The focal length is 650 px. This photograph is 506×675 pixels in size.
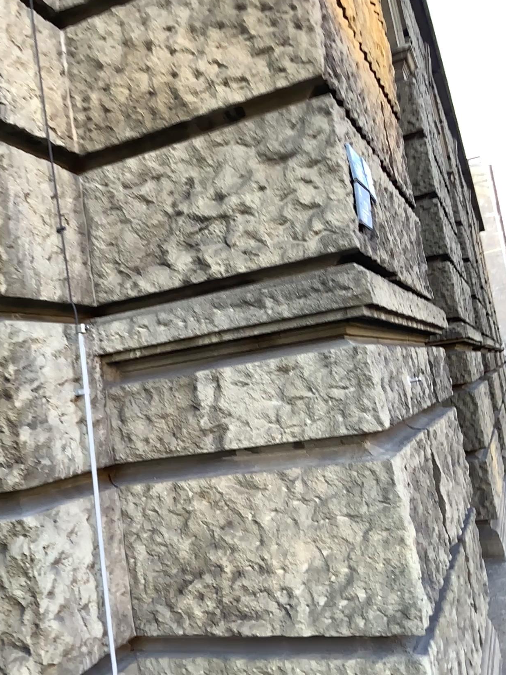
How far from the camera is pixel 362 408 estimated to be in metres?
1.79

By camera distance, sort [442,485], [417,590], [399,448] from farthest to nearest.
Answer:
[442,485] → [399,448] → [417,590]

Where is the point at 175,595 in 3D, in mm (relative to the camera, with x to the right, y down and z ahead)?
(-229, 762, 1962)

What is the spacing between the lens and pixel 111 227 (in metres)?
2.09

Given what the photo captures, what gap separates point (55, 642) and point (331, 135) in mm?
1539

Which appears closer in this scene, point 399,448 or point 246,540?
point 246,540

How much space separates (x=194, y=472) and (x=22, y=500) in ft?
1.64

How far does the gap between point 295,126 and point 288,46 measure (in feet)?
0.75

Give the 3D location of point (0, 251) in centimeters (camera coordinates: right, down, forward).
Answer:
(-69, -23, 175)

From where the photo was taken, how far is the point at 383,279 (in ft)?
6.58

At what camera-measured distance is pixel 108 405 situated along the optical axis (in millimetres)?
2051

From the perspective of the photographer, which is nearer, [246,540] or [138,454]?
[246,540]

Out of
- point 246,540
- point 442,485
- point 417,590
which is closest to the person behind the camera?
point 417,590

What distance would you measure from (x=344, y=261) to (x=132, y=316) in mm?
675

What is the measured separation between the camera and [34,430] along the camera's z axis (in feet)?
5.70

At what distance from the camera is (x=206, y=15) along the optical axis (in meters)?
1.96

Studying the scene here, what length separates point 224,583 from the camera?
74.9 inches

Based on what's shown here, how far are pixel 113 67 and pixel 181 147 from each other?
374 millimetres

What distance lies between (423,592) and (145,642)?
0.89 meters

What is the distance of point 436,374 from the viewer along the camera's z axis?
9.40 ft

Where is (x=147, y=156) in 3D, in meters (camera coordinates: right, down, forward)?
(-0.33, -0.57, 2.04)

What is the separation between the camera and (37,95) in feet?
6.52

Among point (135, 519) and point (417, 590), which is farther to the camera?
point (135, 519)
